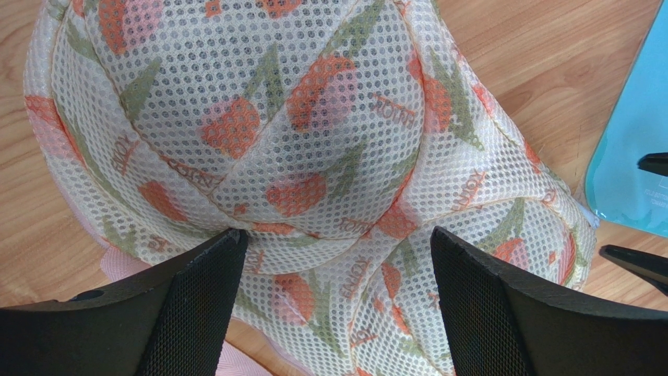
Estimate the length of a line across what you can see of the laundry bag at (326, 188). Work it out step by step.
True size ≈ 23.4 cm
Edges: (60, 188), (568, 188)
Size in pixels = 568 − 60 = 508 px
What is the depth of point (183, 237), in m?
0.136
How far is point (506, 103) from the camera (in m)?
0.192
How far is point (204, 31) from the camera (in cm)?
10.3
